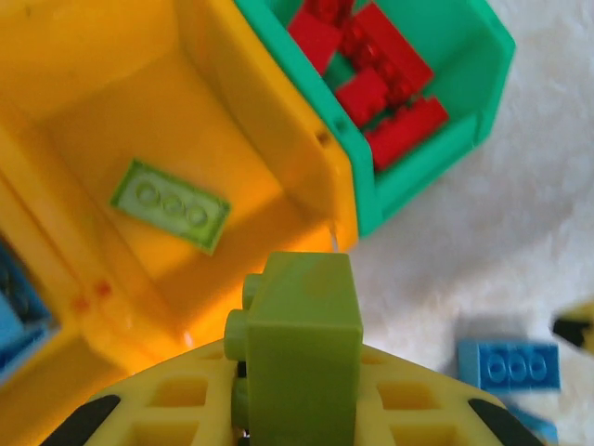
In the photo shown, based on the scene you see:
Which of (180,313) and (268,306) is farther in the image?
(180,313)

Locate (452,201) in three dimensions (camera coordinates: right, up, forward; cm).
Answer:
(11.9, 1.8, 26.8)

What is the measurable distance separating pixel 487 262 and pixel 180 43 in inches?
10.27

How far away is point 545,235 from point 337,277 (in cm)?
27.7

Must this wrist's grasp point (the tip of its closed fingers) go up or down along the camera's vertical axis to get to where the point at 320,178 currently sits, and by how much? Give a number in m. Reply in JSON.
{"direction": "up", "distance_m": 0.058}

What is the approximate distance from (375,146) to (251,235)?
0.094m

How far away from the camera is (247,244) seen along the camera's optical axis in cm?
22.9

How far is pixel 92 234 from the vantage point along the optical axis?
0.159m

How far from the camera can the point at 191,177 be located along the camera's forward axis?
8.94 inches

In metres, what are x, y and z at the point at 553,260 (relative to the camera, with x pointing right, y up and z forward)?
(0.205, -0.027, 0.281)

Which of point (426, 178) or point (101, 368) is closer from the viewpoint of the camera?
point (101, 368)

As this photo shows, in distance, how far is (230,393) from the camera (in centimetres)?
6.6

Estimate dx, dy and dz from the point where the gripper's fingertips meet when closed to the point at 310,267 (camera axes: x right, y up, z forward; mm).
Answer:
(4, 25, -10)

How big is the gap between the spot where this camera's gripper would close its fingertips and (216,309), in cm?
9.5

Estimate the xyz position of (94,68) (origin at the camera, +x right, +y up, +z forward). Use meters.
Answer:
(-0.111, 0.089, 0.204)

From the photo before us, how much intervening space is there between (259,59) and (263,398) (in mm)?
148

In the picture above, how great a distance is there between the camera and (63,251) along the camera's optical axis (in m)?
0.139

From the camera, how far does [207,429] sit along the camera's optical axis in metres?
0.055

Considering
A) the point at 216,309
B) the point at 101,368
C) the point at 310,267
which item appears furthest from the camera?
the point at 101,368

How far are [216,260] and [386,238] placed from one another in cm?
11.6

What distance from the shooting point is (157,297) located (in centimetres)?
19.8

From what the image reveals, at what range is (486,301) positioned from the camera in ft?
0.867

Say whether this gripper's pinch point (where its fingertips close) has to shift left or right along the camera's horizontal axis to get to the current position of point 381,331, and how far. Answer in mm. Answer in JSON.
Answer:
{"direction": "right", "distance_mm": 60}

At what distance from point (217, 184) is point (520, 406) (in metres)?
0.264

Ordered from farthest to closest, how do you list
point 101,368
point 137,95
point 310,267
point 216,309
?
point 137,95 > point 101,368 > point 216,309 > point 310,267

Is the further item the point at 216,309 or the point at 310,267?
the point at 216,309

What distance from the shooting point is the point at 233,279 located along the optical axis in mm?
225
